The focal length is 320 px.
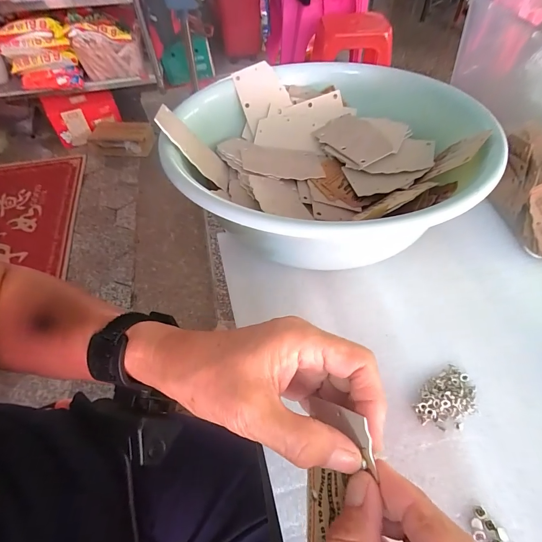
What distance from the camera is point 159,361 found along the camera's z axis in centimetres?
18.8

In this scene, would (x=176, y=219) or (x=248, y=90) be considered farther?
(x=176, y=219)

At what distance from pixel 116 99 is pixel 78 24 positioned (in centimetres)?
32.6

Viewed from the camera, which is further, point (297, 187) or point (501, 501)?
point (297, 187)

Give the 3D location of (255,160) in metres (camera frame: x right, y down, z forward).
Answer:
(-0.016, -0.115, 0.344)

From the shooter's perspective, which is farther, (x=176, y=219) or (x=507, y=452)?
(x=176, y=219)

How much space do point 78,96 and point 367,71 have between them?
1.873 meters

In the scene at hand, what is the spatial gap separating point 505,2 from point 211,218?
3.931 feet

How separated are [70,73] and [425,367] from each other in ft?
6.752

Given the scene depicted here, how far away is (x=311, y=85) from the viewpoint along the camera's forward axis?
41.2 cm

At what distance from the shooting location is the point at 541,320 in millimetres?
279

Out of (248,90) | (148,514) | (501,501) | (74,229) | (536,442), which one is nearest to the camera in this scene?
(501,501)

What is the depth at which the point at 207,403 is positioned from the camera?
0.167 meters

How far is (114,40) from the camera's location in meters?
1.554

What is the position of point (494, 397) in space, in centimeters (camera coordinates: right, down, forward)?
(17.1, 9.7, 24.1)

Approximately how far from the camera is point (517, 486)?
0.671ft

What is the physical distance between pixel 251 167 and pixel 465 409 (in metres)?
0.282

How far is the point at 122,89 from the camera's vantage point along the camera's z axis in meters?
1.737

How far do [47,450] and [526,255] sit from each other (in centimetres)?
49.3

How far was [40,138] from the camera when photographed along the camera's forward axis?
1.917m

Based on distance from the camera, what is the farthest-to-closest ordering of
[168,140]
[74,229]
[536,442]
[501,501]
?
[74,229], [168,140], [536,442], [501,501]

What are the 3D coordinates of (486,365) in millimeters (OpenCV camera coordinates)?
(176, 77, 258)

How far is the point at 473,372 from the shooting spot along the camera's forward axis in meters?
0.254
